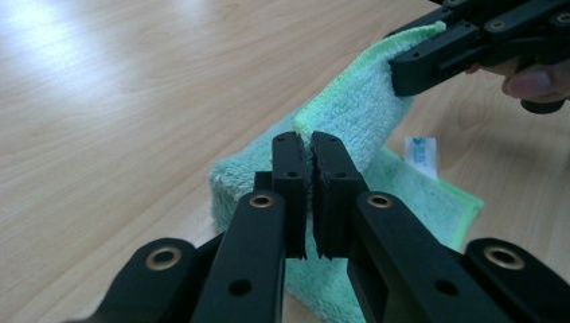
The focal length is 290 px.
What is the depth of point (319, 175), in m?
0.087
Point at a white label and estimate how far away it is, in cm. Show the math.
Location: (420, 150)
Edges: (420, 137), (420, 170)
Apparent span = 170 - 137 = 33 px
Physical span ~ 2.3 cm
Depth = focal length * physical span / apparent span = 290 * 2.3 / 33 = 20.2 cm
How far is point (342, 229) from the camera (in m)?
0.083
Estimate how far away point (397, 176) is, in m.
0.201
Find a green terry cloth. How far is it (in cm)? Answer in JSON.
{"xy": [356, 111], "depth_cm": 12.6}
